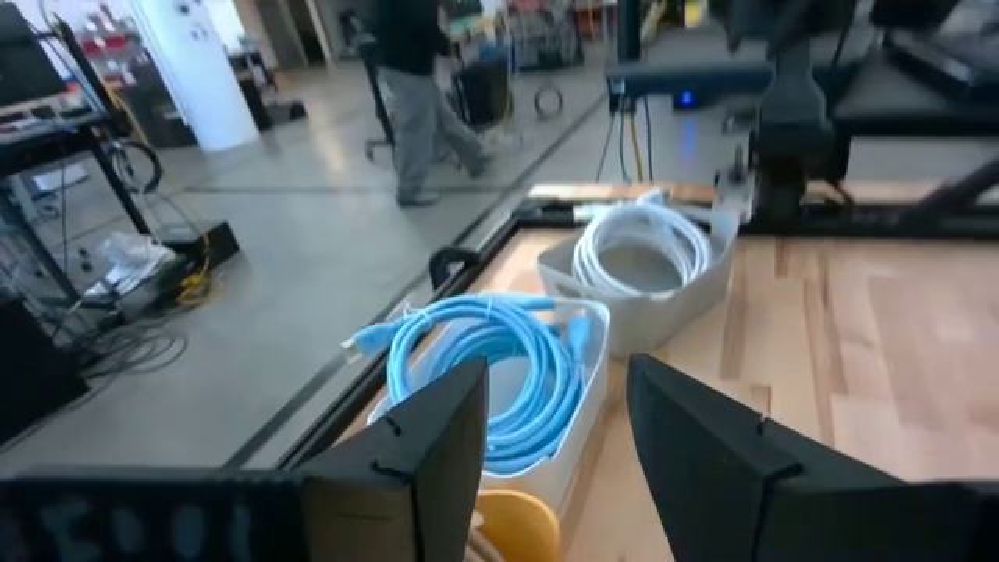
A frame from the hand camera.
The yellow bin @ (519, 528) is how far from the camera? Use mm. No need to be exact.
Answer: Looks like 302 millimetres.
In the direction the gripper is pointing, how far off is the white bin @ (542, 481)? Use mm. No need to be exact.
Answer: Looks like 182 millimetres.
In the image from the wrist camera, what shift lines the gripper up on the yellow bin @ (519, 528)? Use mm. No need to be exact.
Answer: Translate 2 millimetres to the left and 184 millimetres down.
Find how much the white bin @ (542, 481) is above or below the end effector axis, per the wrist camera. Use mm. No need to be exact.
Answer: 188 millimetres down in the wrist view.
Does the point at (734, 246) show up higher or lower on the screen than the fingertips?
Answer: In the image, the point at (734, 246) appears higher than the fingertips.
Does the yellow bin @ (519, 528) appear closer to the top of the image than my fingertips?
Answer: No.
